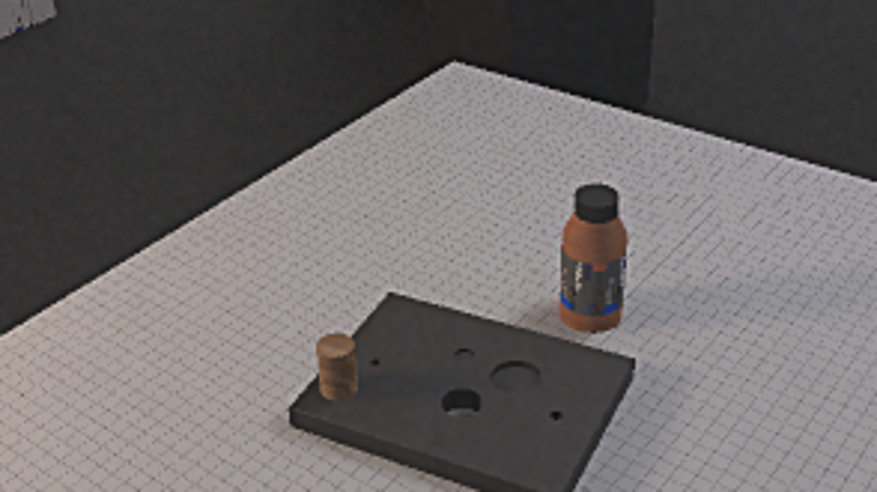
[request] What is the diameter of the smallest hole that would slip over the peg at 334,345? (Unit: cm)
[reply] 2.4 centimeters.
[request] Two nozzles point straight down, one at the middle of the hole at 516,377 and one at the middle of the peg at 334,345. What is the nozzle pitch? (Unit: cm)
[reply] 11.5 centimeters.
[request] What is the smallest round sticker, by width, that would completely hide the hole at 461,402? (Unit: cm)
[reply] 2.6 centimeters.
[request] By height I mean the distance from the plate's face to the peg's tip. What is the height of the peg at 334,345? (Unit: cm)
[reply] 3.6 centimeters.
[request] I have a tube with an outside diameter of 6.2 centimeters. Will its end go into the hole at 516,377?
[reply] No.
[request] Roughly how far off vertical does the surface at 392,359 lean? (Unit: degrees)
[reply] 89 degrees.
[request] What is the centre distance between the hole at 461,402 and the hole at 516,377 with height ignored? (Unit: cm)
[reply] 4.3 centimeters.
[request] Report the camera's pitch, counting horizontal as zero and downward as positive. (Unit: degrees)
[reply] 34 degrees.
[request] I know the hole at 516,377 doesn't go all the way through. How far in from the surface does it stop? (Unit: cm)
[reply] 0.5 centimeters.
